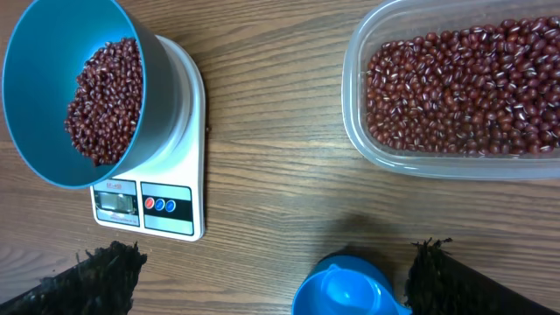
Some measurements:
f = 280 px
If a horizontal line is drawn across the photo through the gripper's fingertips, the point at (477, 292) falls below it.
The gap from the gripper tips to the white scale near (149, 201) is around 10.5 in.
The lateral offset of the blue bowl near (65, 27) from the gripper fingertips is 8.0 in to the left.
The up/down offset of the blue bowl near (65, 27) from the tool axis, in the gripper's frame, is 2.8 in up.
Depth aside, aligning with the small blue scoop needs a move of 2.5 in to the right and 6.0 in down.
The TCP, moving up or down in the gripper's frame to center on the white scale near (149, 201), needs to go 4.2 in down.
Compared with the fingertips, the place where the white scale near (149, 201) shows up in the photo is higher.
